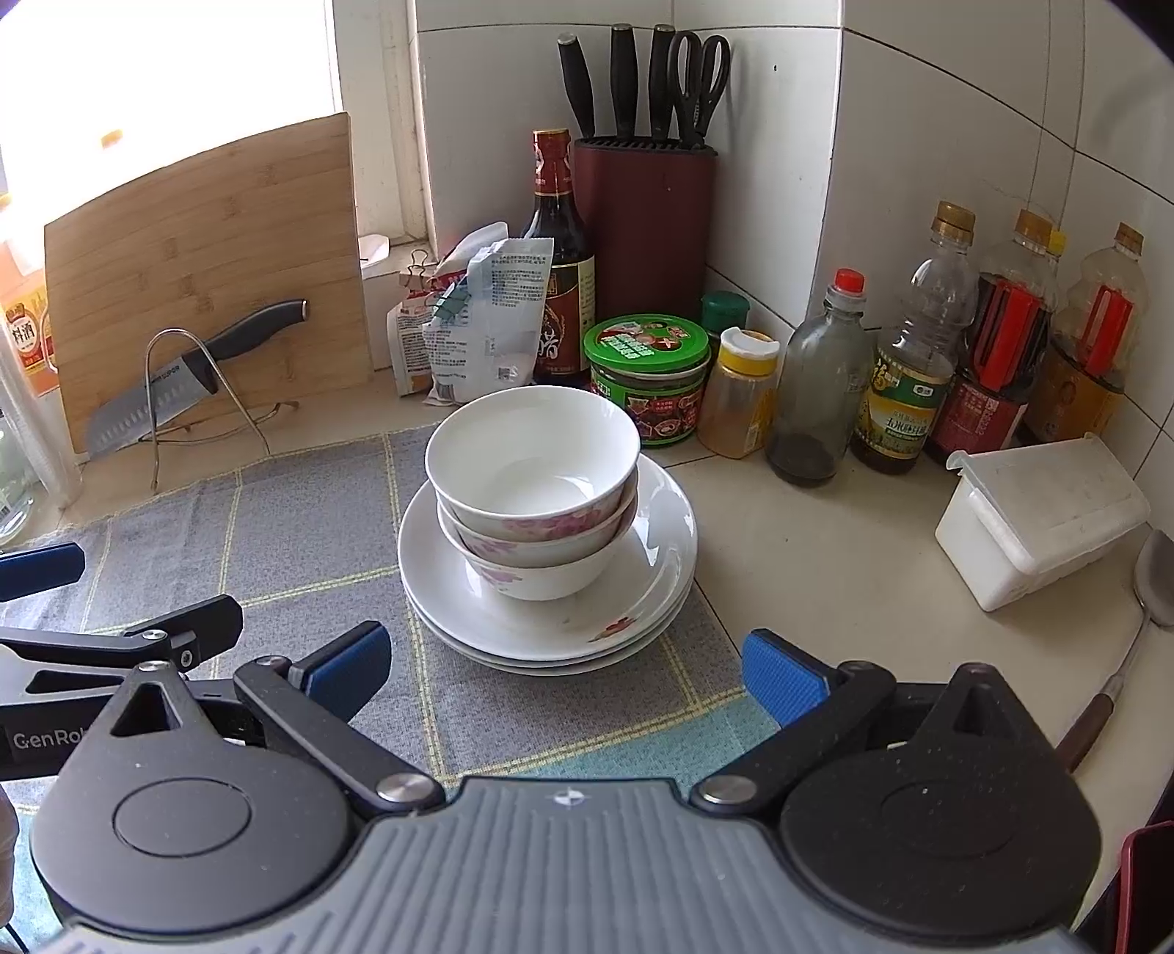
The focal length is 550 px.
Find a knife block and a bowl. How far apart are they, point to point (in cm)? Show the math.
Knife block: pixel (642, 194), depth ~ 41.2 cm
Bowl: pixel (523, 465), depth ~ 31.3 cm
Gap across the image ~ 25.0 cm
Depth gap = 41.2 - 31.3 = 9.9 cm
Straight-line distance = sqrt(gap across the image**2 + depth gap**2) = sqrt(25.0**2 + 9.9**2) = 26.9 cm
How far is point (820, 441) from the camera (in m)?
0.374
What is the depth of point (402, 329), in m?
0.478
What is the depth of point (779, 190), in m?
0.356
